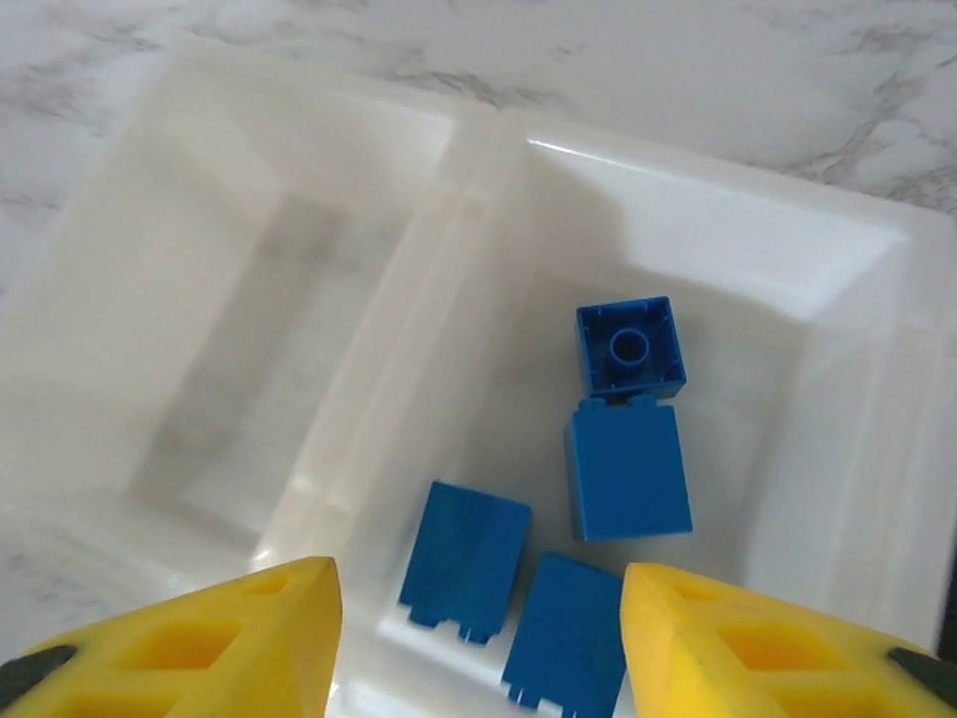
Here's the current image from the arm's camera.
If the blue lego at 464,564 were exchanged with the blue brick at 622,449, would the blue lego at 464,564 have to travel leftward in the camera's view?
(a) no
(b) yes
a
In 'from the camera, the blue lego at 464,564 is on the ___ of the blue brick at 622,449', which option is correct, left or right?
(a) right
(b) left
b
If you pan a magnifier downward starting at the photo's top edge, which of the blue brick at 622,449 or the blue lego at 464,564 does it pass over first?
(a) the blue lego
(b) the blue brick
b
